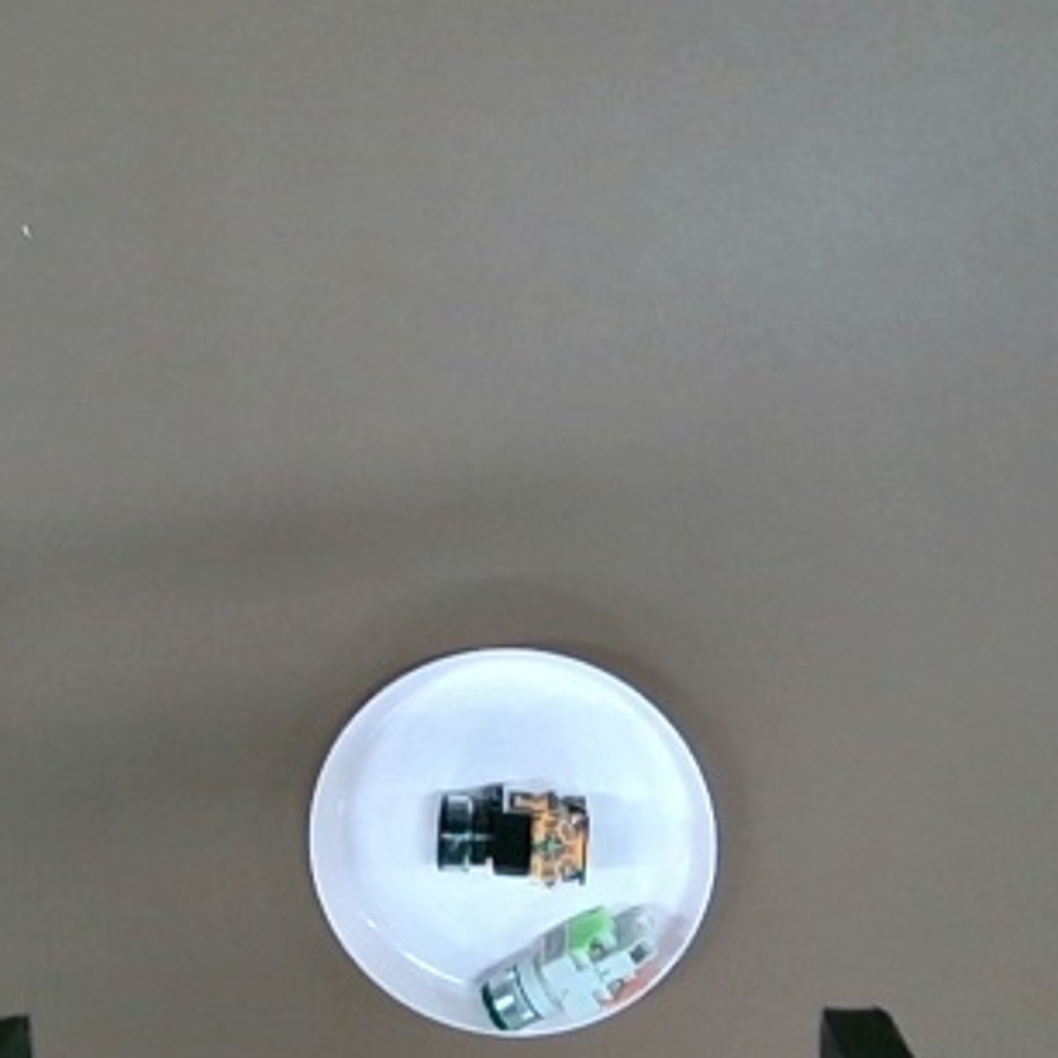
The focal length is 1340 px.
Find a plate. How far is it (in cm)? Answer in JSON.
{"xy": [480, 718], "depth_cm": 60.7}
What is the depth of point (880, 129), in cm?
55.9
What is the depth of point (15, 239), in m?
0.59
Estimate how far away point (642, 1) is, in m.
0.56
